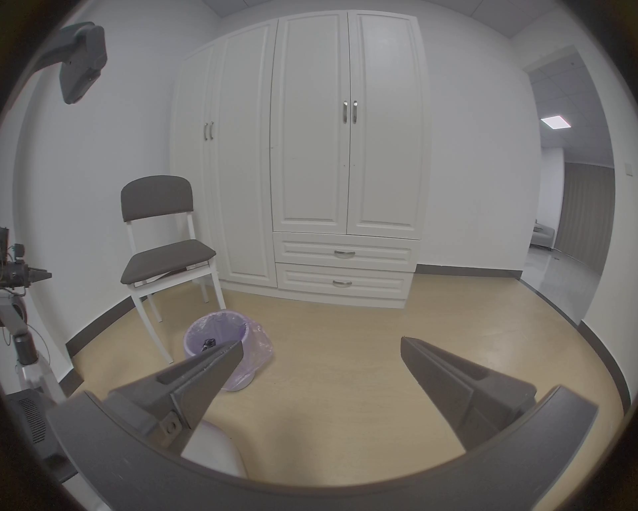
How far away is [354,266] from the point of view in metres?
0.92

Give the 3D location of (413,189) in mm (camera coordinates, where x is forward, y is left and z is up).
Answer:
(737, -458, 319)

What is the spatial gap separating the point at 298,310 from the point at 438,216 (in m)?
1.31

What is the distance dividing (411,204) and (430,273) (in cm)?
96.5

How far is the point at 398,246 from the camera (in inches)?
33.14

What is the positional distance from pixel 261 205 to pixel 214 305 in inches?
27.48

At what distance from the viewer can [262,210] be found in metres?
0.90

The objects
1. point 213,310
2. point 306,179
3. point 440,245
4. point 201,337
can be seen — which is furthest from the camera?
point 440,245

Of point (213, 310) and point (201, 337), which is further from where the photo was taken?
point (213, 310)

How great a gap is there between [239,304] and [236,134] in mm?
997

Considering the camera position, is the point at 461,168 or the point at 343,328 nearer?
the point at 343,328

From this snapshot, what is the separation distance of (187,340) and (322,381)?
50.4 cm

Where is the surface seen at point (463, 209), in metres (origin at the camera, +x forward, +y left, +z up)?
(1.171, -1.228, 0.397)

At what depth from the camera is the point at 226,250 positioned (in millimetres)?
1030

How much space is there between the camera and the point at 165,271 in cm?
48.9

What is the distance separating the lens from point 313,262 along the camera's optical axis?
956 millimetres

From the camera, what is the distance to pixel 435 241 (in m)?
1.32

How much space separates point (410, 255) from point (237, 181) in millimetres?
1029

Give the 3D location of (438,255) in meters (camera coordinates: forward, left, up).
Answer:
(1.350, -1.075, 0.008)

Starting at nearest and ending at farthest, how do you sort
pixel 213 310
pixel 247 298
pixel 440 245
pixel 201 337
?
pixel 201 337
pixel 213 310
pixel 247 298
pixel 440 245

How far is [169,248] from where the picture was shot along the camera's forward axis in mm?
669

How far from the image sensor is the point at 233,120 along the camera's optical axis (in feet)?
2.40

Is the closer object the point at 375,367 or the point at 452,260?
the point at 375,367
